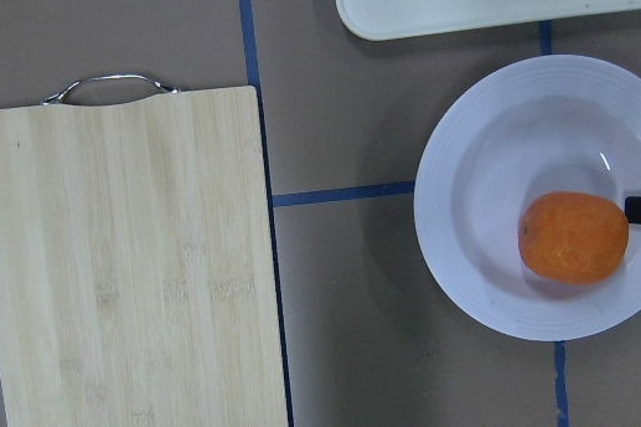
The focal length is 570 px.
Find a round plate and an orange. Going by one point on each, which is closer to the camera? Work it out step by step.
Round plate: pixel (556, 122), depth: about 46.4 cm
Orange: pixel (572, 231), depth: about 42.1 cm
Compare the depths: 42.1 < 46.4
Closer to the camera: orange
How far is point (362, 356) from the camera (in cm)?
50.0
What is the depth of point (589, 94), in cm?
44.9
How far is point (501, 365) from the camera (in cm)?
50.2
